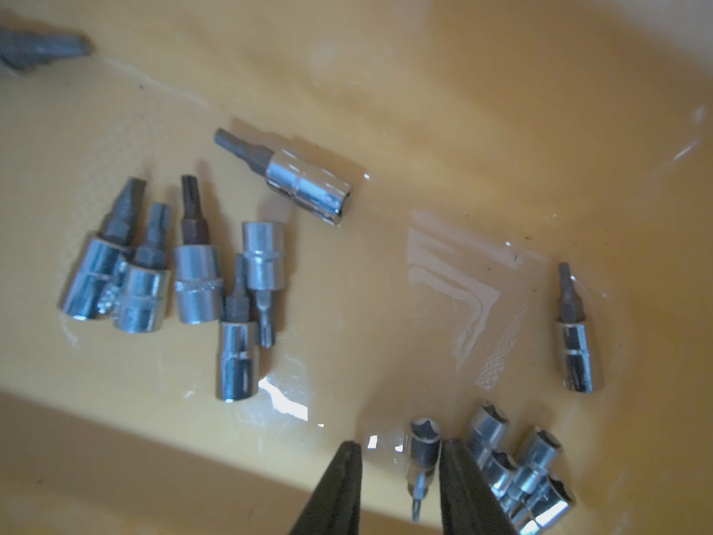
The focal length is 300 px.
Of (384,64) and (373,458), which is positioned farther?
(373,458)

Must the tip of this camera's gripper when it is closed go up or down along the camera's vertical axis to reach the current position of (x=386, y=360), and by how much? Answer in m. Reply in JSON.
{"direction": "up", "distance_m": 0.024}

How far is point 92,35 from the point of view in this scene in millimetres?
86

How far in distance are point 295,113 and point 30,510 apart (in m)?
0.15

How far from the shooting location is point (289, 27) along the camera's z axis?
8.4 cm

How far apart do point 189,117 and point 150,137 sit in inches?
0.50

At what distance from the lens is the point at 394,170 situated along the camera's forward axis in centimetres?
9.2

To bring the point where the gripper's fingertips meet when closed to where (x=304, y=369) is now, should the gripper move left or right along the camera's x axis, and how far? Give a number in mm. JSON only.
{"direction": "left", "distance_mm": 27}

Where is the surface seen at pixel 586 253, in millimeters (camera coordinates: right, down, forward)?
(76, -4, 95)

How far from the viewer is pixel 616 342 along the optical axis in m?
0.10

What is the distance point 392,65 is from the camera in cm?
8.5

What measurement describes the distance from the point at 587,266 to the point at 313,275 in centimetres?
9.0

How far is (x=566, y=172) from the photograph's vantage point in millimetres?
90

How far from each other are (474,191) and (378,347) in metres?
0.06

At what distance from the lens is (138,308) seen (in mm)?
89

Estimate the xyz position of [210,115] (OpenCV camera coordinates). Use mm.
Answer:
(-42, -41, 89)

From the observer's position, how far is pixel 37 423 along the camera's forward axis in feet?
0.34

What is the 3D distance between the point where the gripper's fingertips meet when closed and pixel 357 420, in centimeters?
1.5

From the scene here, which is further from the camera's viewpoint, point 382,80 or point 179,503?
point 179,503

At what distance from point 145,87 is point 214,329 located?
68mm

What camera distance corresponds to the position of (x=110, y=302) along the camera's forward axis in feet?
0.30

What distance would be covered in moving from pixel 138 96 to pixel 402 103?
75 millimetres

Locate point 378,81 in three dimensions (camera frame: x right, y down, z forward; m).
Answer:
(0.007, -0.049, 0.086)

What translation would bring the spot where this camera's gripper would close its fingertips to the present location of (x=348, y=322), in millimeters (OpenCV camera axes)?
(-12, -36, 6)
